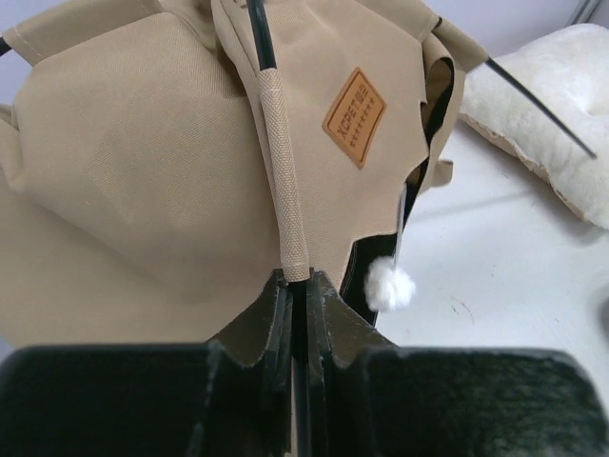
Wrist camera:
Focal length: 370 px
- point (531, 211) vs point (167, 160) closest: point (167, 160)
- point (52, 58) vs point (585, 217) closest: point (52, 58)
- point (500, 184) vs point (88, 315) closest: point (88, 315)
